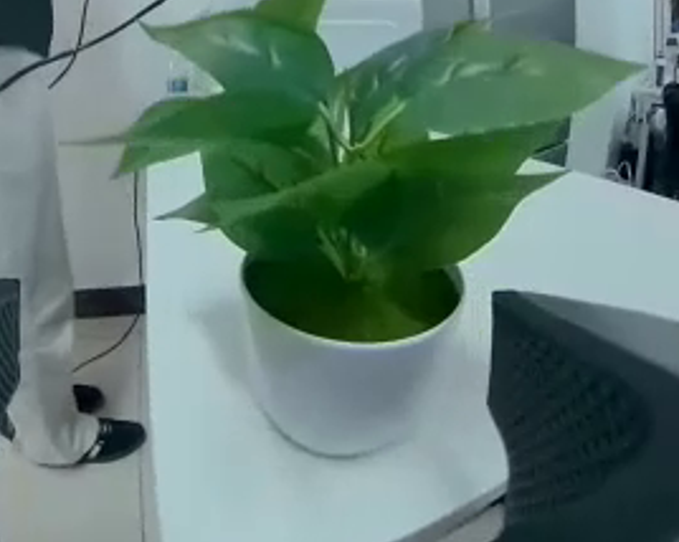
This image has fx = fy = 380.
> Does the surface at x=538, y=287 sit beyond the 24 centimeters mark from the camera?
Yes
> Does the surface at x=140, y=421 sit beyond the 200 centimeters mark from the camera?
No
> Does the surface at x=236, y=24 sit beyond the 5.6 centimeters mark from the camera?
Yes
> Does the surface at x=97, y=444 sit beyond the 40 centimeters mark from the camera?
Yes
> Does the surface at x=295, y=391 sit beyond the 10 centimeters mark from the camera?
Yes
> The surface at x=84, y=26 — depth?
774 millimeters
